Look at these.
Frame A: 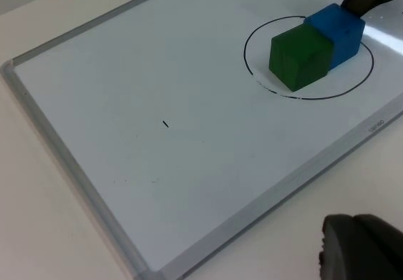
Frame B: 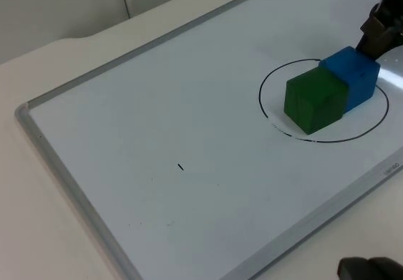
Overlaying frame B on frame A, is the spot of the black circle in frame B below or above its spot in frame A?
Below

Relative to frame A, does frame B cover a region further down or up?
Up

